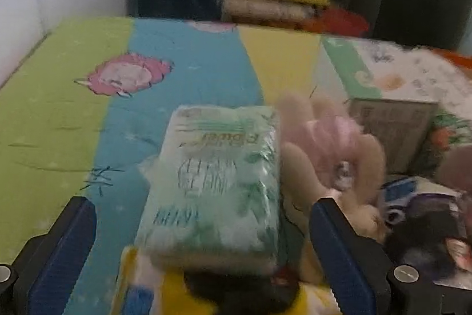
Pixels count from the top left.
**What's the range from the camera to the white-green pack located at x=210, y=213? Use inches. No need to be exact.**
The camera is 5 inches from the white-green pack located at x=210, y=213.

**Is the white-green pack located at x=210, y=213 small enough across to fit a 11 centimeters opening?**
Yes

